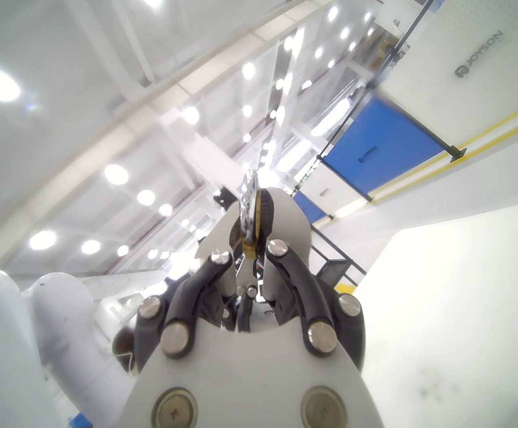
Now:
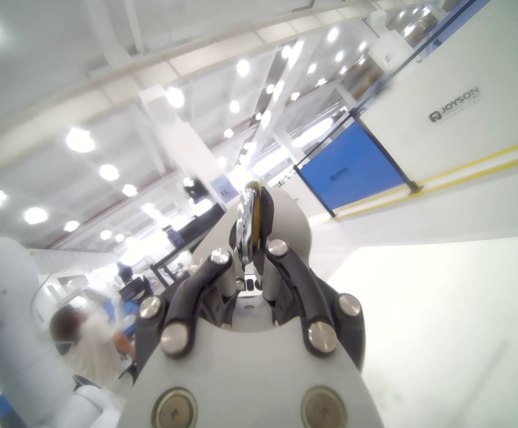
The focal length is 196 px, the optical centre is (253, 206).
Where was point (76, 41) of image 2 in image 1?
[95, 86]
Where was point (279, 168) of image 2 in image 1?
[303, 161]
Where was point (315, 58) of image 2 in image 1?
[319, 42]
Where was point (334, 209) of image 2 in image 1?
[369, 192]
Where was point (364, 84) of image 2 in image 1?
[377, 54]
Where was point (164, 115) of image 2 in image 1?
[184, 134]
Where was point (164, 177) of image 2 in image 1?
[195, 192]
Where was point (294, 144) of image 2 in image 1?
[314, 133]
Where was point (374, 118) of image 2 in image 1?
[396, 87]
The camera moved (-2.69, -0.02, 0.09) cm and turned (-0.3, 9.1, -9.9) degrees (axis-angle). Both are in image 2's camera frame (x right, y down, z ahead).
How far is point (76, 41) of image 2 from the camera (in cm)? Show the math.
In image 1: (95, 86)
Lens distortion: too large to triangulate
Depth ~ 186.7 cm
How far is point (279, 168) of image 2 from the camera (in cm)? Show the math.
In image 1: (303, 161)
Lens distortion: small
Corrected for the turn = (303, 161) rotated by (0.3, -9.1, 9.9) degrees = (278, 168)
Parallax in x = 278 - 279 = -1 px, too small to triangulate
Depth ~ 565.9 cm
